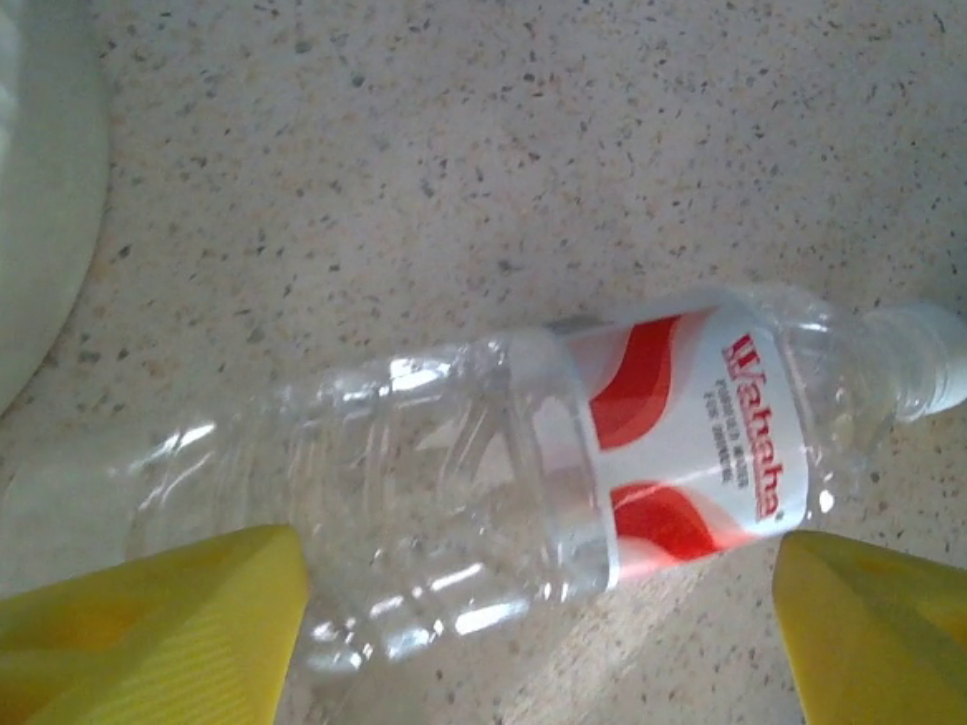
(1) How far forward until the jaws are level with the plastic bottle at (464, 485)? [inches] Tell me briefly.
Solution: 1.4 in in the pointing direction.
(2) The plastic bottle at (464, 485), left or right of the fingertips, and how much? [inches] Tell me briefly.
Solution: 0.6 in left, more or less.
